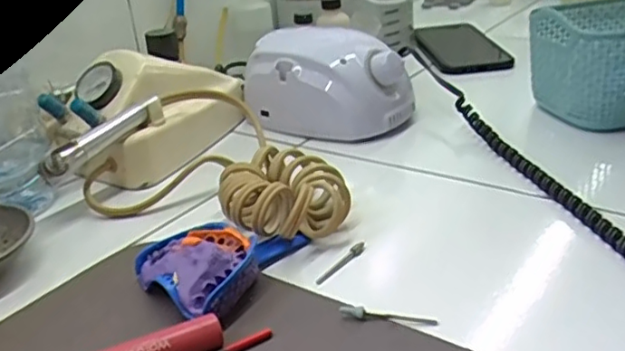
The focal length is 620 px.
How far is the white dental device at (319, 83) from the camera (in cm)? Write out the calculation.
Endpoints: (243, 78), (413, 89)
True size ≈ 15.4 cm
Size in the image = √((413 − 243)² + (89 − 78)²) = 170 px
Depth = focal length × true size ÷ size in the image = 620 × 15.4 ÷ 170 = 56.2 cm
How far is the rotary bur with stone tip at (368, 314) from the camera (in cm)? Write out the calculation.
Endpoints: (339, 308), (437, 325)
True size ≈ 5.0 cm
Size in the image = √((437 − 339)² + (325 − 308)²) = 99 px
Depth = focal length × true size ÷ size in the image = 620 × 5.0 ÷ 99 = 31.3 cm
